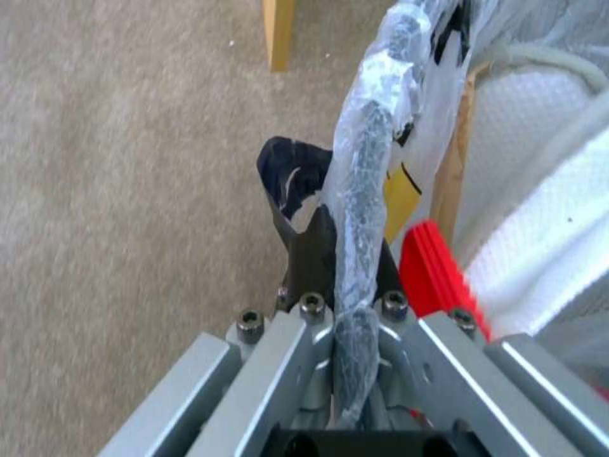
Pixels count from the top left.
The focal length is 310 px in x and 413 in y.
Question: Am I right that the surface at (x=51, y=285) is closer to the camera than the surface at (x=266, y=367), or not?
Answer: no

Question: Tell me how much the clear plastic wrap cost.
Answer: Can't tell the price from the photo.

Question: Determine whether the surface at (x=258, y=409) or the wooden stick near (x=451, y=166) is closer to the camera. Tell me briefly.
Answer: Should be the surface at (x=258, y=409).

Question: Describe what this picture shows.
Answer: A metal gripper holds a twisted length of clear plastic above a beige carpet, with a black piece of material, a red ridged object and white textured material nearby.

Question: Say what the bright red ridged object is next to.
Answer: The red ridged object is next to the white textured material, just to its left.

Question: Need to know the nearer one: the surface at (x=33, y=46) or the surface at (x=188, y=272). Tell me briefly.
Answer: The surface at (x=188, y=272) is in front.

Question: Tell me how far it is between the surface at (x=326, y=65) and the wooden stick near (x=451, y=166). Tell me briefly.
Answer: Roughly 403 millimetres.

